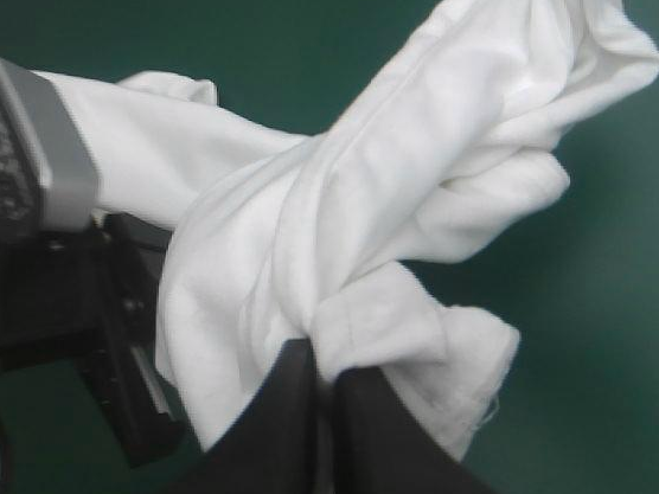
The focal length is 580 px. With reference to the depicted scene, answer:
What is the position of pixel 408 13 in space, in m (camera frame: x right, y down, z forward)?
(0.041, -0.120, 0.300)

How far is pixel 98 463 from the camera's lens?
0.35 m

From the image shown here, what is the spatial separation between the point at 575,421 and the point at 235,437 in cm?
21.5

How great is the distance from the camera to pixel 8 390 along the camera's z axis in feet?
1.25

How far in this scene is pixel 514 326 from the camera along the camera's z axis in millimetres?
269

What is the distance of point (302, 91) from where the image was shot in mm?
321

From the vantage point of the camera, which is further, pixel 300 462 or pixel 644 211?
pixel 644 211

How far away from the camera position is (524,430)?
10.34 inches

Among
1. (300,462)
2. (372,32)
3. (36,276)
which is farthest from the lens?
(372,32)

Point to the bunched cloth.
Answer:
(415, 197)

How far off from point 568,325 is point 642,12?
14.1 cm

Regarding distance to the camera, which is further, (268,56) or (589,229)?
(268,56)

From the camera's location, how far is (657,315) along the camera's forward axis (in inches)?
9.75

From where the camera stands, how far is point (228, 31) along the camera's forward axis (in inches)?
13.51

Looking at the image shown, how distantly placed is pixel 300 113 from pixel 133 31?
0.464 feet

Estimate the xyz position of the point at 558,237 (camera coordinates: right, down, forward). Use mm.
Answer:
(103, -4, 265)

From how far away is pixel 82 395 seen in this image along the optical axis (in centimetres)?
35.8
